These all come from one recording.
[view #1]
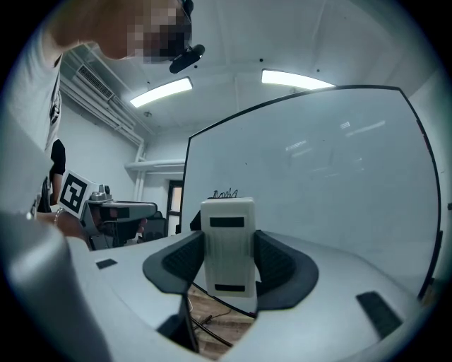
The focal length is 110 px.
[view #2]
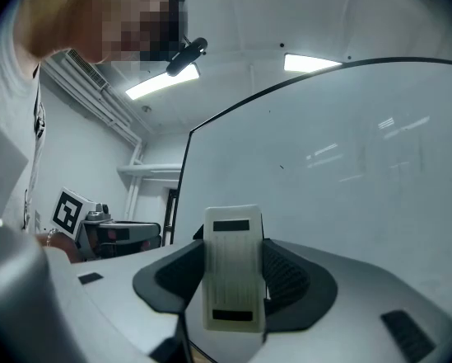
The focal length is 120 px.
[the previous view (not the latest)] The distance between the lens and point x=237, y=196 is 0.394 m.
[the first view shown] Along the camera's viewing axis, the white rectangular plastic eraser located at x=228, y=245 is 0.090 m out.
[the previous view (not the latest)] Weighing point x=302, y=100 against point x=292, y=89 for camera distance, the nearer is point x=302, y=100.
